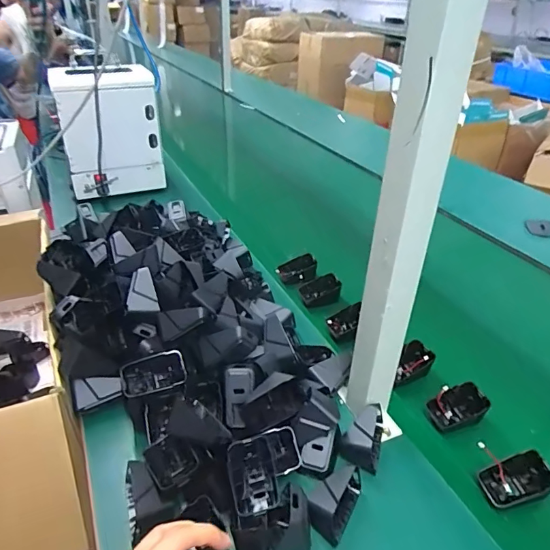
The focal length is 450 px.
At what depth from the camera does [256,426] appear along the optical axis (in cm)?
51.4

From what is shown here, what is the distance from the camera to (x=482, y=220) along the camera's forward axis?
1.194 meters

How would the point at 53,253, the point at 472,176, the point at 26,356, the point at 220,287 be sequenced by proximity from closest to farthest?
the point at 220,287, the point at 53,253, the point at 26,356, the point at 472,176

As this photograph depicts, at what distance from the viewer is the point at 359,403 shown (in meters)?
0.545

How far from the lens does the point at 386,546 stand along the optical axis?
0.441m

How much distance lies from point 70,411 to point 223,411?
0.177m

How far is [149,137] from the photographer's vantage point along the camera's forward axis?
1.069 metres

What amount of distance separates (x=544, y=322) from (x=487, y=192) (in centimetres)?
56.1

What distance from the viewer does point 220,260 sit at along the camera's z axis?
0.730 meters

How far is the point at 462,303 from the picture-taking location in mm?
842

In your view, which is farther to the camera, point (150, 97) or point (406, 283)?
point (150, 97)

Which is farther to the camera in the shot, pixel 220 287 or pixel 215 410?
pixel 220 287

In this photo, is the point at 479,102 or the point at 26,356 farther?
the point at 479,102

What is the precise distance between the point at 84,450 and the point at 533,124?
2563 millimetres

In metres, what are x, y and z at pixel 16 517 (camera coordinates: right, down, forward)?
(-0.276, 0.259, 0.478)

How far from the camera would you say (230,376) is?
0.526 meters

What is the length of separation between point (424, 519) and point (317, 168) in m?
2.376

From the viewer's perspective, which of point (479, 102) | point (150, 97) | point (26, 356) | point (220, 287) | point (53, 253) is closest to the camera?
point (220, 287)

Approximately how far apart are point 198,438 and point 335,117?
173.8 cm

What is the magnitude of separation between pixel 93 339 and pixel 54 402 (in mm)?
92

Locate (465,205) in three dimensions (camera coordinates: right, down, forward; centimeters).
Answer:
(52.6, -19.1, 123.8)

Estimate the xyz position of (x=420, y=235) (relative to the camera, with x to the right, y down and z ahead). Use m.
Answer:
(0.141, -0.038, 0.435)

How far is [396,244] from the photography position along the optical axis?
43.6 centimetres
